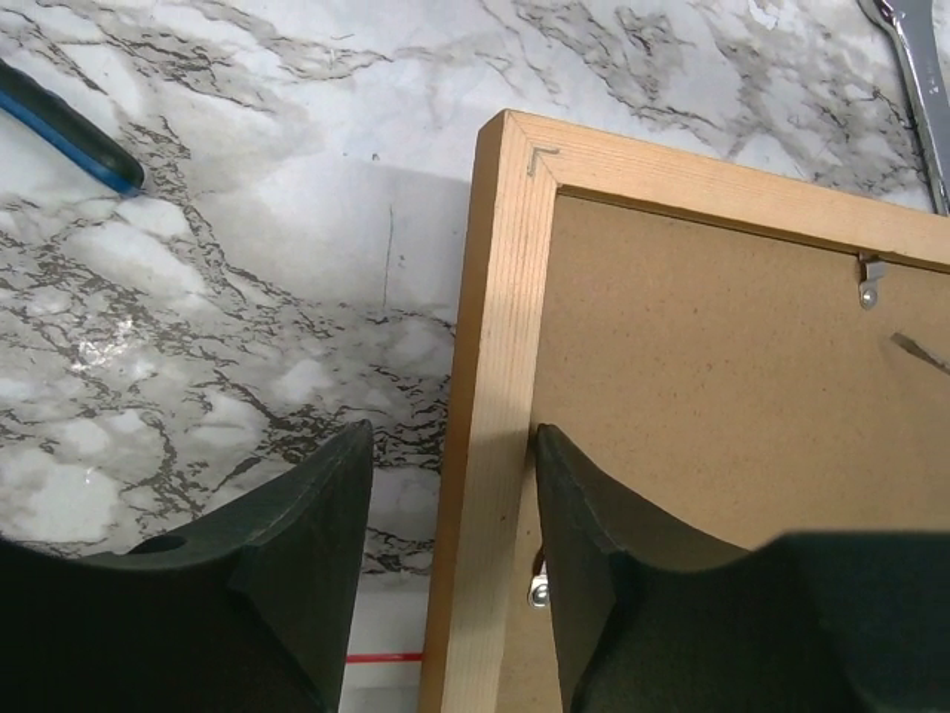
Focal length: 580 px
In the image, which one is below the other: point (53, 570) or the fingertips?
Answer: point (53, 570)
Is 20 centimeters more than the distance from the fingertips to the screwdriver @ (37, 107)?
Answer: yes
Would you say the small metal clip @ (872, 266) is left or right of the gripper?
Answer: right
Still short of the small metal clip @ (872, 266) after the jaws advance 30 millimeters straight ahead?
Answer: yes
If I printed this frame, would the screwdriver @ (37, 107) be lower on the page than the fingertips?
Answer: no
